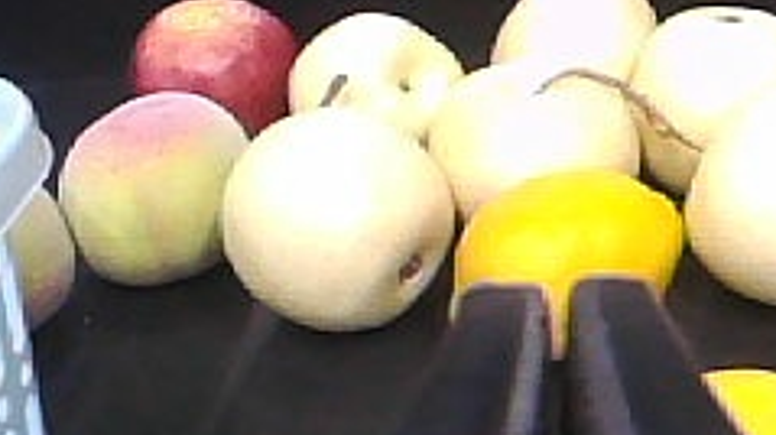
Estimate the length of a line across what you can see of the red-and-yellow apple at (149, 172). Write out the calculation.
Actual size ≈ 7.9 cm
Opposite edges: (123, 285), (168, 92)
Apparent size = √((168 − 123)² + (285 − 92)²) = 198 px
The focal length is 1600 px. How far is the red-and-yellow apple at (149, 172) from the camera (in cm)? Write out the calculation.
Depth = focal length × actual size ÷ apparent size = 1600 × 7.9 ÷ 198 = 63.8 cm
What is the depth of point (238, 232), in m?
0.59
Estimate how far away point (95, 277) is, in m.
0.66
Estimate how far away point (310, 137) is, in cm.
59.5
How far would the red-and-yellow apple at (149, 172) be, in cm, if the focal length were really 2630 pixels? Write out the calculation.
Depth = focal length × actual size ÷ apparent size = 2630 × 7.9 ÷ 198 = 104.9 cm
